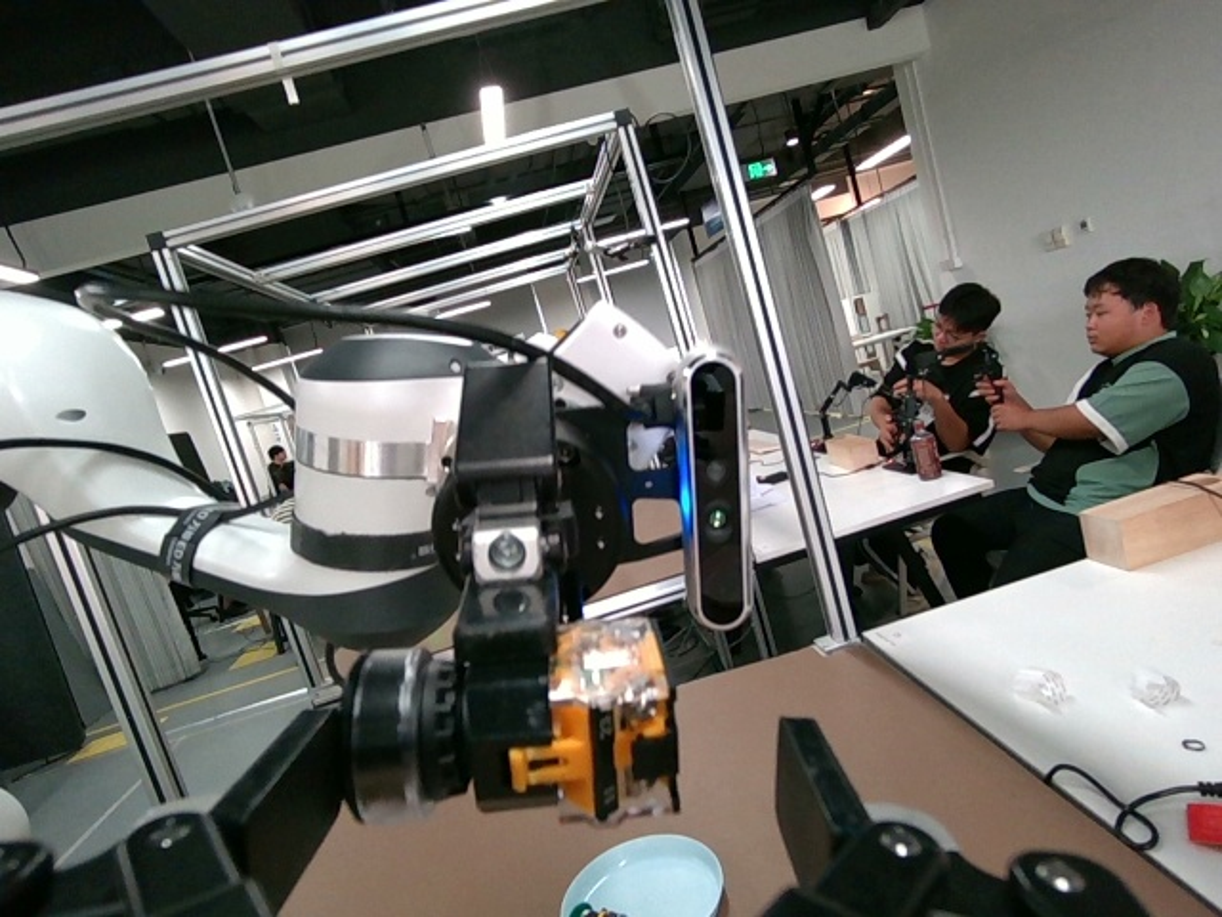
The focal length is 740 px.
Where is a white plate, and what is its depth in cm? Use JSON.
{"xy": [659, 874], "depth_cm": 84.9}
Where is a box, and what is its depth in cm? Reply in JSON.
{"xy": [1138, 530], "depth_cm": 129.4}
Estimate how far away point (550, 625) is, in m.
0.168
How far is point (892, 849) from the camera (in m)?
0.102
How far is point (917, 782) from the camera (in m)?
0.899
